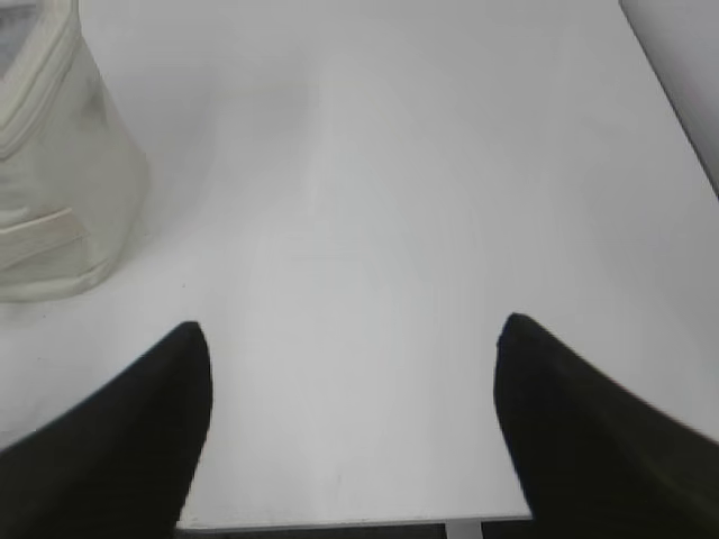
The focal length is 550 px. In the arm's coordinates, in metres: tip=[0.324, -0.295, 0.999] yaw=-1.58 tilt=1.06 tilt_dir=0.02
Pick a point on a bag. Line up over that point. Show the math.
Bag: pixel (55, 191)
Where the gripper would land: (375, 533)
Gap right in the picture ~ -0.168 m
Gap up in the picture ~ 0.158 m
Picture right, in the arm's axes = (cos(yaw), sin(yaw)) = (cos(-1.58), sin(-1.58)) = (-0.009, -1.000)
Picture up, in the arm's axes = (-sin(yaw), cos(yaw)) = (1.000, -0.009)
Move = gap right * picture right + gap up * picture up = -0.168 * (-0.009, -1.000) + 0.158 * (1.000, -0.009) = (0.160, 0.167) m
Target = tip + move = (0.324, -0.295) + (0.160, 0.167) = (0.484, -0.128) m
Length of the move = sqrt(0.160**2 + 0.167**2) = 0.231 m
Lined up before the move (within 0.02 m)? 0.231 >= 0.02, so no
